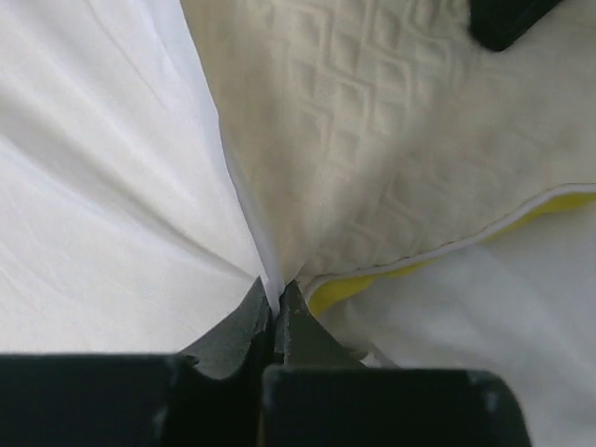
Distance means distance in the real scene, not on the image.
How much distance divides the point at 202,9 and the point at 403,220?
0.107 meters

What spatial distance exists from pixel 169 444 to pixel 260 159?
0.423ft

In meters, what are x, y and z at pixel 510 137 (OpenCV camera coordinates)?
(0.077, -0.031, 0.149)

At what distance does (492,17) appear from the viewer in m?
0.128

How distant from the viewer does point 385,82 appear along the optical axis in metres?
0.146

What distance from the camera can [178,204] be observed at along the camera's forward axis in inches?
6.91

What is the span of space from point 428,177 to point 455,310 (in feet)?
0.195

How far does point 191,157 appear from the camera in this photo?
6.70 inches

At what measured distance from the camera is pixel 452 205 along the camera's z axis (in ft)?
0.511

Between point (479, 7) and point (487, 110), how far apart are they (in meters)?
0.034

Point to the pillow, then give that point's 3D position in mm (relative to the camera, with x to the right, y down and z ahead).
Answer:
[383, 139], at (31, -30, 149)

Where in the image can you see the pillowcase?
(88, 190)

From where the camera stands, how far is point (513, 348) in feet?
0.558

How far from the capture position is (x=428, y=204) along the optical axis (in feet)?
0.514

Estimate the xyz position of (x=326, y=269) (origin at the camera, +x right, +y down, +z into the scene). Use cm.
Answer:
(1.1, 1.8, 16.3)

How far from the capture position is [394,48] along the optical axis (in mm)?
143
